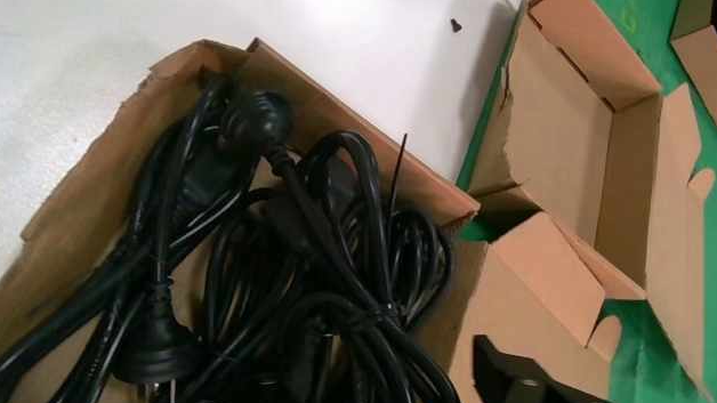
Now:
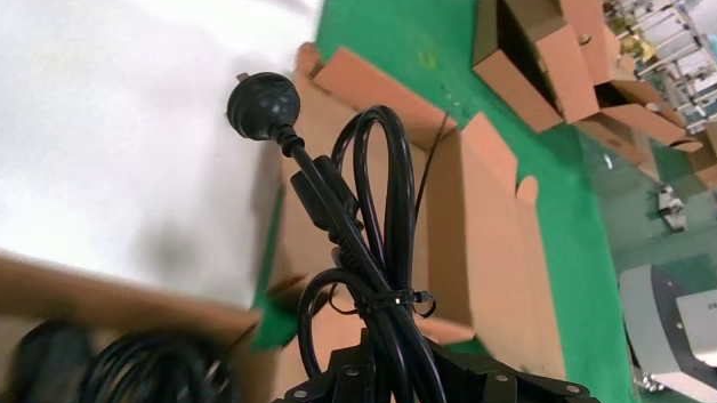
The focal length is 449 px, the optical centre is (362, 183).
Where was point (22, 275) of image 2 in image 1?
[320, 104]
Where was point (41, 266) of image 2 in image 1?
[337, 100]
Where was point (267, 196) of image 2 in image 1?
[474, 110]
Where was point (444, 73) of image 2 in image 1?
[642, 39]
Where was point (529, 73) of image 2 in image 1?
out of view
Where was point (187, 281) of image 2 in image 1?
hidden
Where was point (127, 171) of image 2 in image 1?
[369, 50]
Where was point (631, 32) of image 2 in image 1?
out of view
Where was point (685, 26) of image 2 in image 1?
out of view
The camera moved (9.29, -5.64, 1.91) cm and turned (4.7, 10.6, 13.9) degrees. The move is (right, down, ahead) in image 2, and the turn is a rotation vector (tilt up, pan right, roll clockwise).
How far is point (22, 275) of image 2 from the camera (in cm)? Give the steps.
In image 1: (320, 104)
Lens distortion: small
Without the rotation = (320, 104) rotated by (-4.7, -10.6, -13.9) degrees = (221, 162)
Shift in x = 221 - 22 = 199 px
Pixels from centre = 221 - 362 = -141 px
Depth = (focal length * move right - pixels from centre * move ahead) / shift = (449 * 9.29 - (-141) * 1.91) / 199 = (4171.21 - (-269.31)) / 199 = 4440.52 / 199 = 22.3 cm
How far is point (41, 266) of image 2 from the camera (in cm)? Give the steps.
In image 1: (337, 100)
Lens distortion: small
Without the rotation = (337, 100) rotated by (-4.7, -10.6, -13.9) degrees = (238, 154)
Shift in x = 238 - 41 = 197 px
Pixels from centre = 238 - 362 = -124 px
Depth = (focal length * move right - pixels from centre * move ahead) / shift = (449 * 9.29 - (-124) * 1.91) / 197 = (4171.21 - (-236.84)) / 197 = 4408.05 / 197 = 22.4 cm
